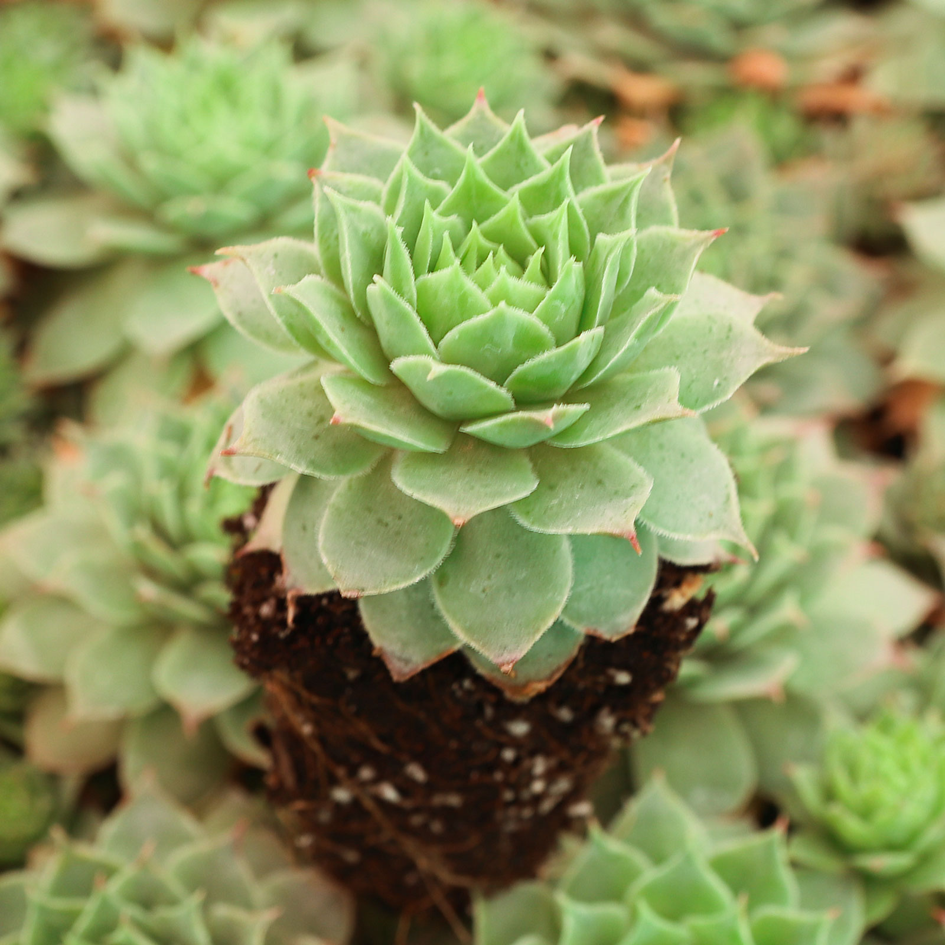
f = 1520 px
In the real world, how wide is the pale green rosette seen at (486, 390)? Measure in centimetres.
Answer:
7.7 cm.
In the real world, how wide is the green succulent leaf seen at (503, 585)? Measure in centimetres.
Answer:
1.8 cm.
